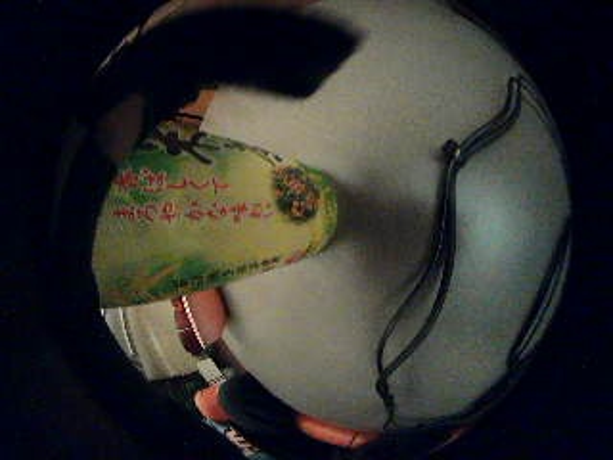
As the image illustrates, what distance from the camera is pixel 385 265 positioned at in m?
0.093

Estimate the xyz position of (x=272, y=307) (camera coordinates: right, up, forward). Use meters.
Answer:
(-0.047, -0.106, 0.159)

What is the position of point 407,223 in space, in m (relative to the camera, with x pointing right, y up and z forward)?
(0.063, -0.001, 0.084)

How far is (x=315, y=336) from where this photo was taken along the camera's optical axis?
0.419 ft

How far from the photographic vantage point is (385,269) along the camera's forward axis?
0.093 meters

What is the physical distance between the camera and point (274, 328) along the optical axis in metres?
0.162

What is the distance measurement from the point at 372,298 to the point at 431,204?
3.13 inches

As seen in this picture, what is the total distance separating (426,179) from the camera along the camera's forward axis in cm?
7.5

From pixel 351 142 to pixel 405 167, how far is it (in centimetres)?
4.4

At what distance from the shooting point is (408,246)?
0.276ft

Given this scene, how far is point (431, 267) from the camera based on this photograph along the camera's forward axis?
0.073m

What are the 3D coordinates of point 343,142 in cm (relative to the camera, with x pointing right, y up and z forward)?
(2.5, 6.1, 10.2)

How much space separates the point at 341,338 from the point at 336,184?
0.458 ft

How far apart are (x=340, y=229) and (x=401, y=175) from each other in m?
0.059

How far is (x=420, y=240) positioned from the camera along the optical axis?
80 millimetres

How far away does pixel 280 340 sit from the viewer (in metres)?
0.159
